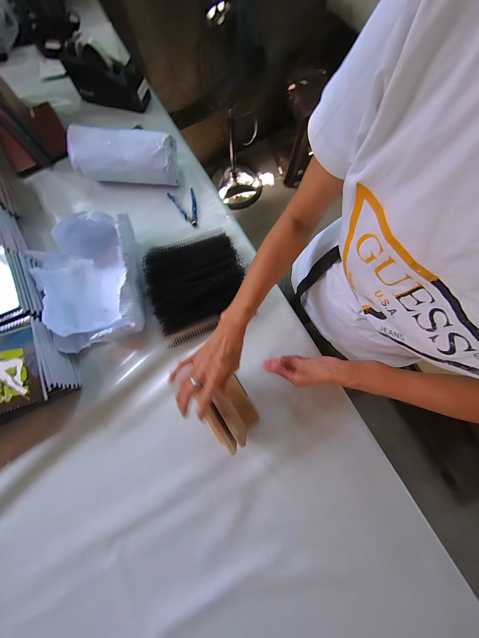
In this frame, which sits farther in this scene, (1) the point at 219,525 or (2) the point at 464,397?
(1) the point at 219,525

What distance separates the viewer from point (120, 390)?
1.593 feet

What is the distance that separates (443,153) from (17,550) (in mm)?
840

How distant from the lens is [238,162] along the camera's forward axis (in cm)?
163.9

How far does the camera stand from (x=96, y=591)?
1.346 ft

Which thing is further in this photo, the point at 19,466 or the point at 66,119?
the point at 66,119

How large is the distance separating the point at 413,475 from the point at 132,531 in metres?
1.438

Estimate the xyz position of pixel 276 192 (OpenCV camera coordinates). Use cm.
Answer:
(28.1, -97.8, 163.2)

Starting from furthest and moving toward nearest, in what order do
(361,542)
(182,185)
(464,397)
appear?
(361,542), (182,185), (464,397)

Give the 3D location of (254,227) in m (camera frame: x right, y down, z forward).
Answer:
(0.111, -0.668, 1.543)

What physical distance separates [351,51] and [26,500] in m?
0.833

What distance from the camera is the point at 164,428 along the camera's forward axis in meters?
0.470

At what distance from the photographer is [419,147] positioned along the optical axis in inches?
6.28

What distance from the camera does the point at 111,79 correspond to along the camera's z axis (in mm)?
585

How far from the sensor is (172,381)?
1.137ft

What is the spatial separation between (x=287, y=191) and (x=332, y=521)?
1929 mm

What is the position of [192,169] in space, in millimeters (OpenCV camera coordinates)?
(-134, -426, 602)

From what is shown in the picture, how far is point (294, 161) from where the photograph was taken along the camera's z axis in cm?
146.4

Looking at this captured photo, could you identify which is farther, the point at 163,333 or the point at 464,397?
the point at 163,333

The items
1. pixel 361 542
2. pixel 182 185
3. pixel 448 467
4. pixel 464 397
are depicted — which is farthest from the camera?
pixel 448 467

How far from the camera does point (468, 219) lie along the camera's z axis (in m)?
0.150

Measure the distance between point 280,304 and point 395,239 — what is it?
339 millimetres

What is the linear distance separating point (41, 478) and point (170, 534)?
28.7 centimetres
